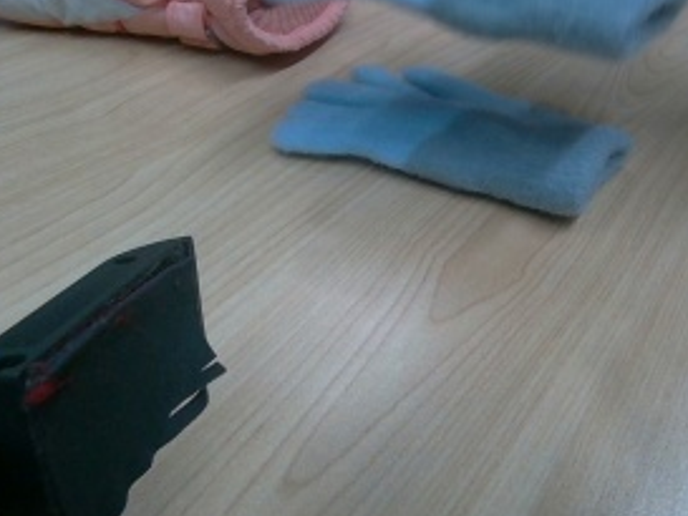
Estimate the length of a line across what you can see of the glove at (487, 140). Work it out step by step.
Actual size ≈ 13.3 cm
Opposite edges: (305, 98), (616, 170)
Apparent size = √((616 − 305)² + (170 − 98)²) = 319 px
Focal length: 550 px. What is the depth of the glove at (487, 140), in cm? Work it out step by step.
Distance from the camera = focal length × actual size / apparent size = 550 × 13.3 / 319 = 22.9 cm
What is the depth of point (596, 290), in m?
0.169
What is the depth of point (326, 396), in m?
0.139
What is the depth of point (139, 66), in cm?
27.1
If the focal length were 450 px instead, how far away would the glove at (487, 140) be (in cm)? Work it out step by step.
Distance from the camera = focal length × actual size / apparent size = 450 × 13.3 / 319 = 18.8 cm
